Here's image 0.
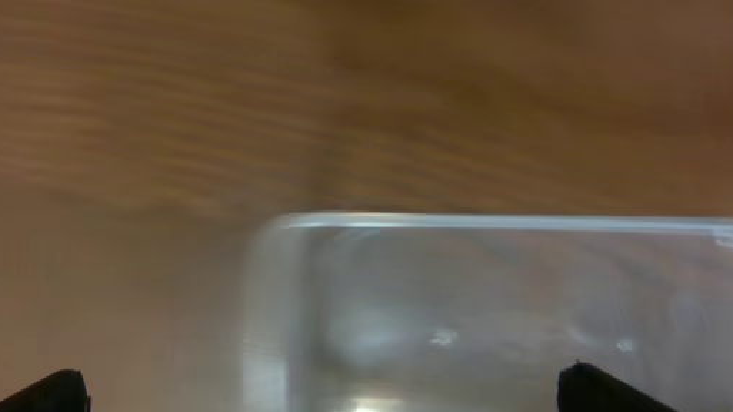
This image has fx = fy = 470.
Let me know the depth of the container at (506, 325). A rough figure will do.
32 centimetres

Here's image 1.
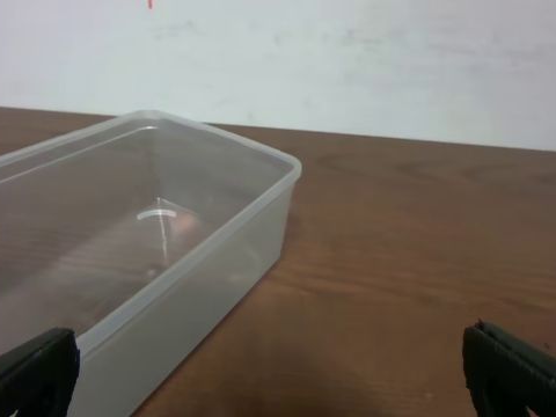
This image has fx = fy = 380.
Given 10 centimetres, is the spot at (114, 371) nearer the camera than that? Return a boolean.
False

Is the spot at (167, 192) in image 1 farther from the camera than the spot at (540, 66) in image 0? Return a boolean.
True

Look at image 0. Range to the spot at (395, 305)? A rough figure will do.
32 centimetres

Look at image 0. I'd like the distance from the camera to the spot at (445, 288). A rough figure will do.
32 centimetres

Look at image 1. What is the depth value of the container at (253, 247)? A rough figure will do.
28 centimetres

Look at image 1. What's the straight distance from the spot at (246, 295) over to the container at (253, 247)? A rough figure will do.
5 centimetres

